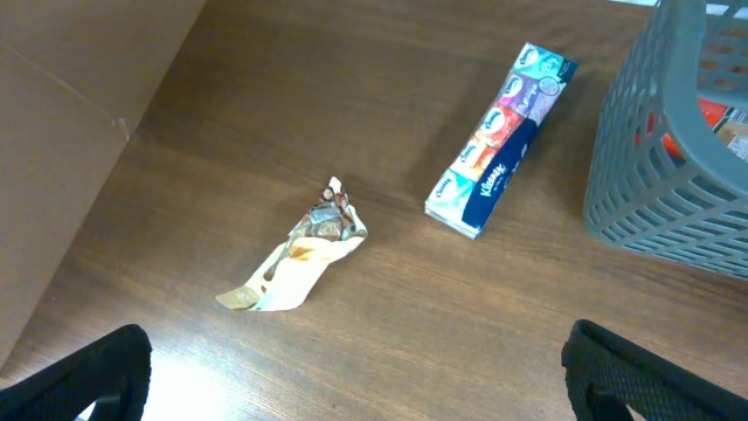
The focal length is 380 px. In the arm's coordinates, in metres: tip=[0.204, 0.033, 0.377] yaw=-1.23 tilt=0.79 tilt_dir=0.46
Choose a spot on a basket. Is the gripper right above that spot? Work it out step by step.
Basket: at (666, 202)
Going straight down, the gripper lands at: (411, 341)
Gap right in the image: about 0.202 m
Gap up in the image: about 0.100 m
Image right, in the arm's axes = (cos(yaw), sin(yaw)) = (cos(-1.23), sin(-1.23)) = (0.334, -0.942)
Image up, in the arm's axes = (-sin(yaw), cos(yaw)) = (0.942, 0.334)
Move = gap right * image right + gap up * image up = 0.202 * (0.334, -0.942) + 0.100 * (0.942, 0.334) = (0.162, -0.157) m
Target = tip + move = (0.204, 0.033) + (0.162, -0.157) = (0.366, -0.124) m
Length of the move = sqrt(0.162^2 + (-0.157)^2) = 0.226 m
Lined up (within 0.02 m)? 0.226 >= 0.02, so no
